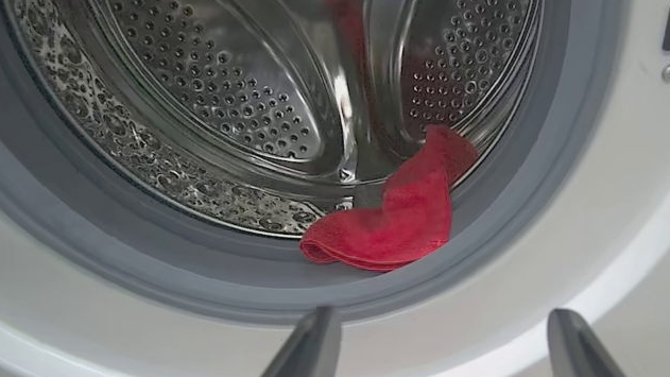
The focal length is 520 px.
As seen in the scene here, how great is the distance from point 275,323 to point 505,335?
0.476 ft

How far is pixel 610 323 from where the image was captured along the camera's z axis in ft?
0.970

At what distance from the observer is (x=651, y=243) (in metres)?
0.269

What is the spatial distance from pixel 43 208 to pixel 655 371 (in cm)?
38.7

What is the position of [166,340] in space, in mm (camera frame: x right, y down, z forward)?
(-101, 93, 331)

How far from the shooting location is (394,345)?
1.053ft

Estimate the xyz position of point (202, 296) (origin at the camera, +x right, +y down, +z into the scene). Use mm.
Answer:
(-76, 64, 320)

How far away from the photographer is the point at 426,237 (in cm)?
30.0

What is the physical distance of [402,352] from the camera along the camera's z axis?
32.2 centimetres

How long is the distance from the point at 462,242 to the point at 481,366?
0.302ft

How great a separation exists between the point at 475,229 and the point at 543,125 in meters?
0.072

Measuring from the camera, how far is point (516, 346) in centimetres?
31.3

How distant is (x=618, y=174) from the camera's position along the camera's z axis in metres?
0.261

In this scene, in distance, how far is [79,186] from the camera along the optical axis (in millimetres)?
311

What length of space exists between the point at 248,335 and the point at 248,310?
0.018 m

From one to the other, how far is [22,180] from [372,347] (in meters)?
0.203

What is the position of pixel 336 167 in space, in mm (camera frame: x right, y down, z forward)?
(4, -25, 670)

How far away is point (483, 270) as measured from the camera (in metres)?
0.300
